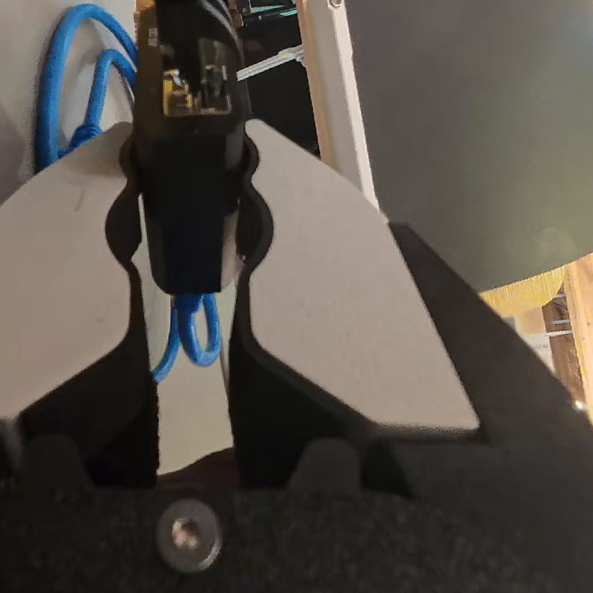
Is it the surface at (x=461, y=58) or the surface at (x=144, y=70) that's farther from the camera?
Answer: It would be the surface at (x=461, y=58).
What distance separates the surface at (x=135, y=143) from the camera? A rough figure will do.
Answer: About 9 cm.
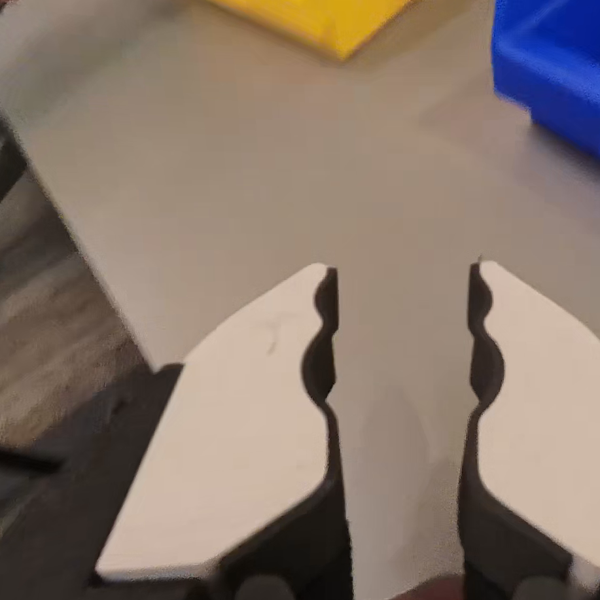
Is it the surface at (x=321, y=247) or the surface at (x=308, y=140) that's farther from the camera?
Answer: It would be the surface at (x=308, y=140).
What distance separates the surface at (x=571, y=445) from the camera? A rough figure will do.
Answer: About 7 cm.
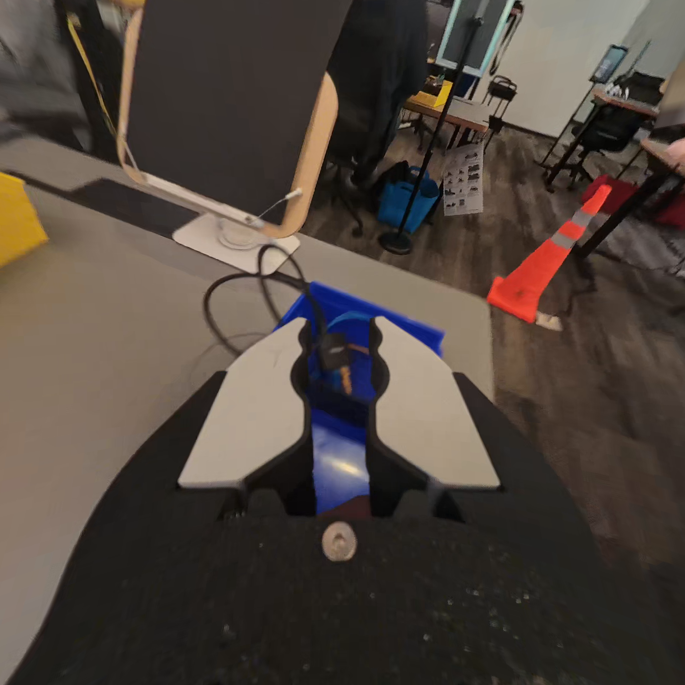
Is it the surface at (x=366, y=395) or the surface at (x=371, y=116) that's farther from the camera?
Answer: It would be the surface at (x=371, y=116).
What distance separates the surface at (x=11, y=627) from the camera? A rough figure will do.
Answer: About 24 cm.
